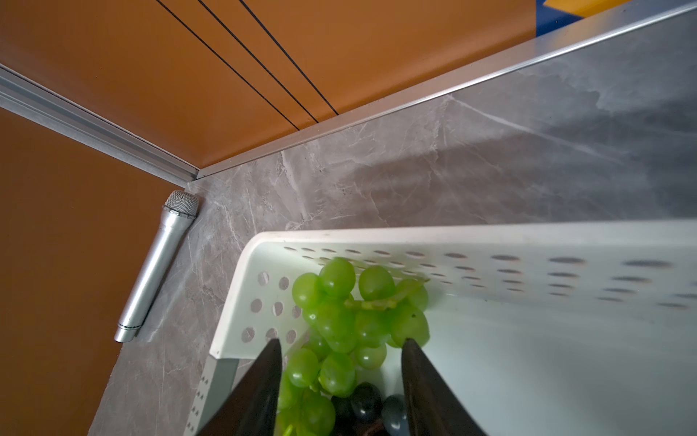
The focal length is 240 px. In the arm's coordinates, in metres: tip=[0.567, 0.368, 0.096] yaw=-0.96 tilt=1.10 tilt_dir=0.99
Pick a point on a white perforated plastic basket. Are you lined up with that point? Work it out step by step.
White perforated plastic basket: pixel (562, 311)
Spot straight below the gripper: (383, 354)
Error right in the image ≈ 0.076 m
Error up in the image ≈ 0.016 m
Image right, in the arm's axes = (cos(yaw), sin(yaw)) = (cos(-0.96), sin(-0.96)) = (0.574, -0.819)
Image up, in the arm's axes = (-sin(yaw), cos(yaw)) = (0.819, 0.574)
Move = error right × image right + error up × image up = 0.076 × (0.574, -0.819) + 0.016 × (0.819, 0.574) = (0.057, -0.053) m
New position = tip + move = (0.567, 0.368) + (0.057, -0.053) = (0.624, 0.315) m
Distance to move = √(0.057² + (-0.053)²) = 0.078 m
Lined up (within 0.02 m)? 0.078 ≥ 0.02, so no
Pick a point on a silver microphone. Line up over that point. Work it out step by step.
Silver microphone: pixel (180, 208)
Spot straight below the gripper: (383, 354)
Error right in the image ≈ -0.342 m
Error up in the image ≈ 0.192 m
Image right, in the arm's axes = (cos(yaw), sin(yaw)) = (cos(-0.96), sin(-0.96)) = (0.574, -0.819)
Image up, in the arm's axes = (-sin(yaw), cos(yaw)) = (0.819, 0.574)
Move = error right × image right + error up × image up = -0.342 × (0.574, -0.819) + 0.192 × (0.819, 0.574) = (-0.039, 0.390) m
New position = tip + move = (0.567, 0.368) + (-0.039, 0.390) = (0.528, 0.758) m
Distance to move = √((-0.039)² + 0.390²) = 0.392 m
Lined up already (within 0.02 m)? 0.392 ≥ 0.02, so no
